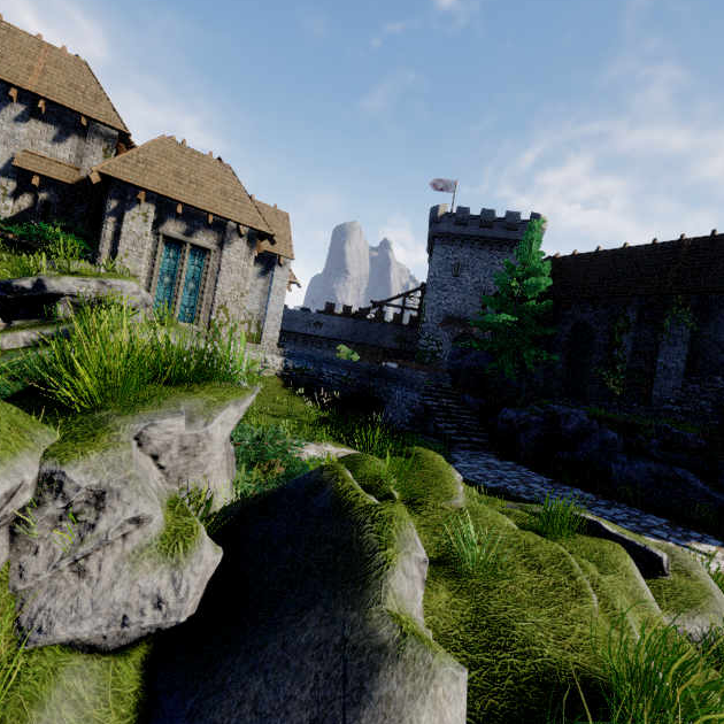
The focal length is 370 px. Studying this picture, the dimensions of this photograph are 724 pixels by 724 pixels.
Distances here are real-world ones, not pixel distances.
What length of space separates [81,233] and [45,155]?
3227 millimetres

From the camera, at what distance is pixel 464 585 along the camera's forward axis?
3649 millimetres

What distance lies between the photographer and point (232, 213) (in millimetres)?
16635

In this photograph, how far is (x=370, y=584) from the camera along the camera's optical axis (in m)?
2.26

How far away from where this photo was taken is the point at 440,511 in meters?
4.83

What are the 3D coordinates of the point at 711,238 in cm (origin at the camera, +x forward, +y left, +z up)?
(1699, -1610, 569)

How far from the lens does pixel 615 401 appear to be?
17.7 m

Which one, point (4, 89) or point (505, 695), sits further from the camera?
point (4, 89)

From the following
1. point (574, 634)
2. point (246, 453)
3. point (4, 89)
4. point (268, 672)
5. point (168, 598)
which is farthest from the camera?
point (4, 89)

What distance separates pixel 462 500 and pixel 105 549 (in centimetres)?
409

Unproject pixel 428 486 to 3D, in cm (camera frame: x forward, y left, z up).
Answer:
(540, -97, -182)

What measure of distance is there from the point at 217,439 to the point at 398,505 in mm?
2439

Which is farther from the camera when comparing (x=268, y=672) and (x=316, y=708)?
(x=268, y=672)

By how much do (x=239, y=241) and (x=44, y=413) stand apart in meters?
15.3

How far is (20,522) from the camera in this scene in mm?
2294

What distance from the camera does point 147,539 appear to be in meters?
2.58

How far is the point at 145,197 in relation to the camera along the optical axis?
14641mm

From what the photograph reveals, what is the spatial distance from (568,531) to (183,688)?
19.2ft

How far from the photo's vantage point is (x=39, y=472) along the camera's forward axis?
2372mm

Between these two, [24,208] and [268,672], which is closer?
[268,672]

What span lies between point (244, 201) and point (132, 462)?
56.9 ft

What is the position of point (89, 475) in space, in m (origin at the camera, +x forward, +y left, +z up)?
(2.48, 1.85, -0.76)

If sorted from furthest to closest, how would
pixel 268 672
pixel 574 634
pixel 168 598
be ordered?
pixel 574 634, pixel 168 598, pixel 268 672
